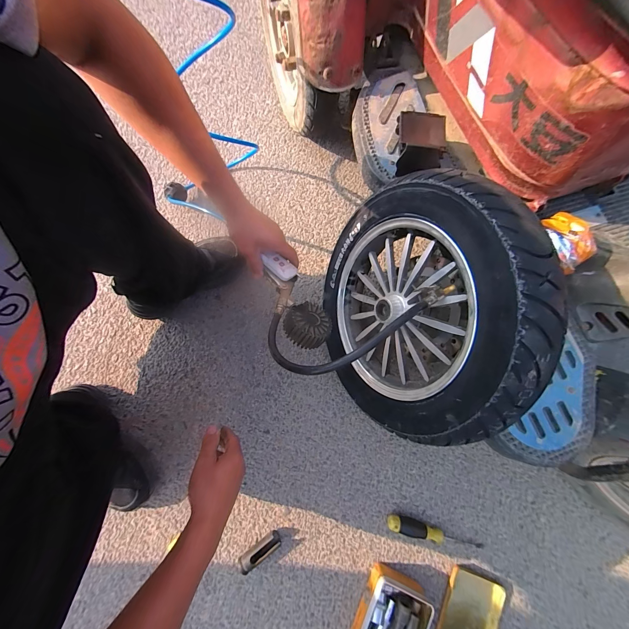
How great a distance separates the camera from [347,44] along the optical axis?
0.428 meters

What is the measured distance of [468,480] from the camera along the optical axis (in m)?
0.548

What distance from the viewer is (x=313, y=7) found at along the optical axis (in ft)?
1.275

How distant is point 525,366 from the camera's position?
0.257 m

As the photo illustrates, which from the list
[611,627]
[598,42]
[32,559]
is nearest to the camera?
[598,42]

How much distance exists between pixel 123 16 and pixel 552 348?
1.706 feet

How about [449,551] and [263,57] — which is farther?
[263,57]

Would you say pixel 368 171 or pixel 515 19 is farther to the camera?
pixel 368 171

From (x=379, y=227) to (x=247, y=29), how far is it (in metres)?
0.827

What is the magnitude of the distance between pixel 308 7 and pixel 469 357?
0.538 m

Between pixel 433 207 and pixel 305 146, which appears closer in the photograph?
pixel 433 207

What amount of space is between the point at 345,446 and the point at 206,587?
35.8 centimetres

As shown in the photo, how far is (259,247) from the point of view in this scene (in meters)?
0.422

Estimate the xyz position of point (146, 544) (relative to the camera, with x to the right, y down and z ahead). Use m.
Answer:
(-0.318, 0.436, 0.508)

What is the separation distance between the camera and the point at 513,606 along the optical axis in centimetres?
50.2

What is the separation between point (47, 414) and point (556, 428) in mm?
769

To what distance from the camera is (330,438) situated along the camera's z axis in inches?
21.91

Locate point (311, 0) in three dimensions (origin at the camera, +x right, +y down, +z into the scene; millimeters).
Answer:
(-4, -451, 384)

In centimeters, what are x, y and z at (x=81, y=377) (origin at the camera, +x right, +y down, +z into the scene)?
(-49.3, 13.4, 56.7)

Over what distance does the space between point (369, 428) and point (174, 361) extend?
1.452ft

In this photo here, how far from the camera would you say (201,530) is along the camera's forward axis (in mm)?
299

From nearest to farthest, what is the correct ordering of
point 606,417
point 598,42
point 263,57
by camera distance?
point 598,42, point 606,417, point 263,57

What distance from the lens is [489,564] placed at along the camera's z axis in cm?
51.7
